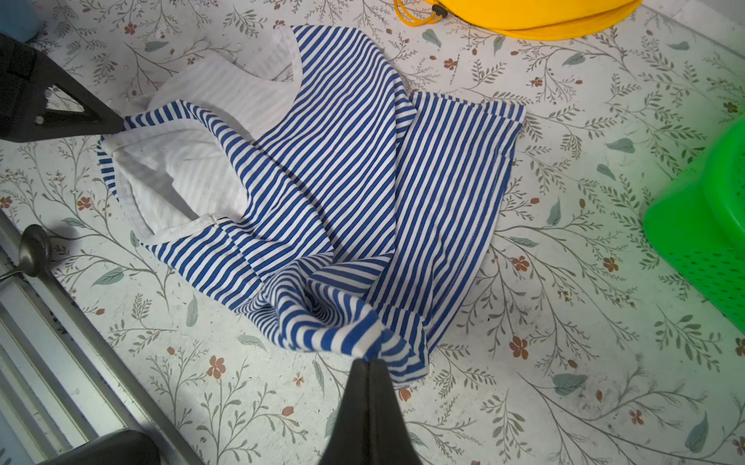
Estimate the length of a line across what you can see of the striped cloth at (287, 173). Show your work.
Physical size ≈ 38.8 cm
Edge pixels: (151, 110), (480, 263)
Size in pixels = √((480 - 151)² + (263 - 110)²) = 363 px
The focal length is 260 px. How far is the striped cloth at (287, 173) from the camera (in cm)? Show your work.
Distance = focal length × physical size / size in pixels = 260 × 38.8 / 363 = 27.8 cm
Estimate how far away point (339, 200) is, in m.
0.279
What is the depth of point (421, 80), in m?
0.329
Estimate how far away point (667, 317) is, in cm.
25.4
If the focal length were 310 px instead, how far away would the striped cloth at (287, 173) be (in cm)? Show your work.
Distance = focal length × physical size / size in pixels = 310 × 38.8 / 363 = 33.1 cm
